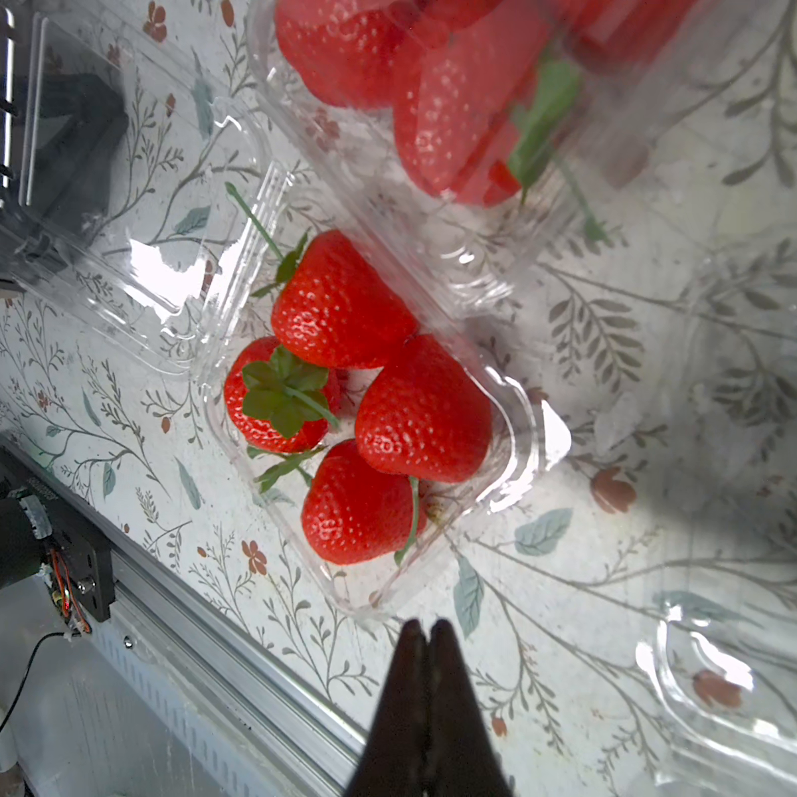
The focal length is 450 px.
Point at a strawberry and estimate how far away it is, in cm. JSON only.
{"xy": [424, 419], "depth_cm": 12.2}
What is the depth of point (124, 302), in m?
0.245
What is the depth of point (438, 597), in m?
0.169
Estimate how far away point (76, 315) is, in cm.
27.7
